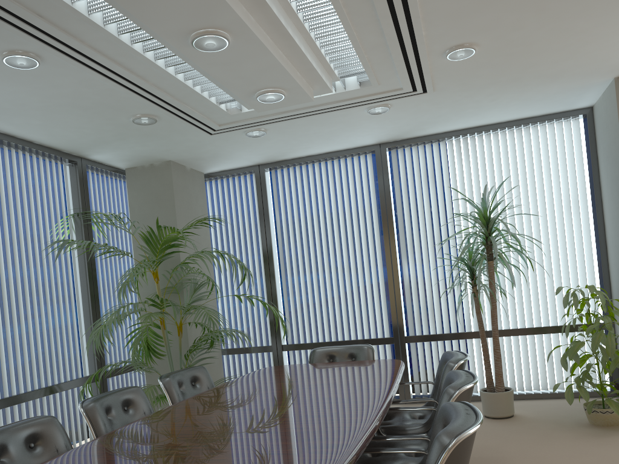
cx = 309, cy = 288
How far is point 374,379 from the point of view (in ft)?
12.3

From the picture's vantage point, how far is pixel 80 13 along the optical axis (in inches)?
113

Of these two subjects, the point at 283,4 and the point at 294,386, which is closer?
the point at 283,4

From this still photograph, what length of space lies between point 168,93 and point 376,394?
2.76 metres

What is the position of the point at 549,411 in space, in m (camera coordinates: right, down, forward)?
(2.37, 1.21, 5.28)

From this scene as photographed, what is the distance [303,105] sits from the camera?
4669mm

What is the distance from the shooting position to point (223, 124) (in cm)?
496

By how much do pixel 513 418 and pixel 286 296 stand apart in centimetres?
295

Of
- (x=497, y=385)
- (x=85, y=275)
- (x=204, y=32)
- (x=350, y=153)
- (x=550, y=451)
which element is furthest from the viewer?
(x=350, y=153)

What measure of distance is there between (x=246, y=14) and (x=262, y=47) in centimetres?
28

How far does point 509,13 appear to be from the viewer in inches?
133

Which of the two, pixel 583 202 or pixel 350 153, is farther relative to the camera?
pixel 350 153

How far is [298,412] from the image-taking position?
297 cm

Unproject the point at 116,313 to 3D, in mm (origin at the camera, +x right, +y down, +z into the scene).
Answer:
(-1680, 215, 4650)

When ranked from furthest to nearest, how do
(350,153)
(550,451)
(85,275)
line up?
(350,153)
(85,275)
(550,451)

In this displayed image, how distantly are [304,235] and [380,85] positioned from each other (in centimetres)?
252

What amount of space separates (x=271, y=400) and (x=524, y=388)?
12.2ft

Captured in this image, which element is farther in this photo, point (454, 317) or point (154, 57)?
point (454, 317)

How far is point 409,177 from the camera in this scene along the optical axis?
622cm

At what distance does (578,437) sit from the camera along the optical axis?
438cm

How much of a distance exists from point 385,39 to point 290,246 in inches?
135

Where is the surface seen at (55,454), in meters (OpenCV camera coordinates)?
(-1.42, 0.93, 2.98)

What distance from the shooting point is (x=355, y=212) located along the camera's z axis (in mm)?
6401
